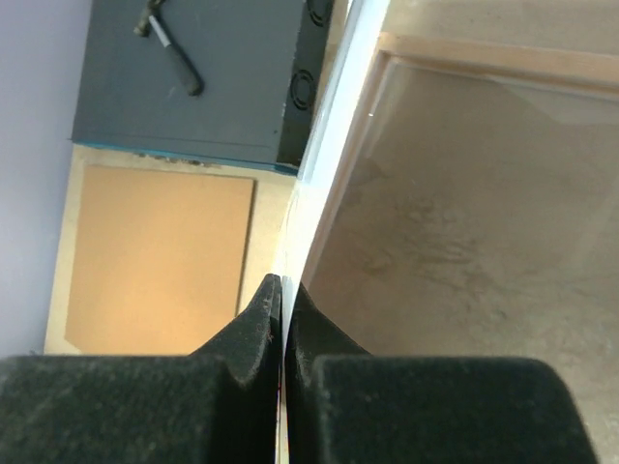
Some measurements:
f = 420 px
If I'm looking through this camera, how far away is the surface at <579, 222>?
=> approximately 280 millimetres
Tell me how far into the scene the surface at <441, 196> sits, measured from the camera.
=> approximately 334 millimetres
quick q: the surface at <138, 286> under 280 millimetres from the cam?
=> no
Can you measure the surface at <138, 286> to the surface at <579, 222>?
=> approximately 516 millimetres
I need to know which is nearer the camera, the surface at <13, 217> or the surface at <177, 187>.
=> the surface at <177, 187>
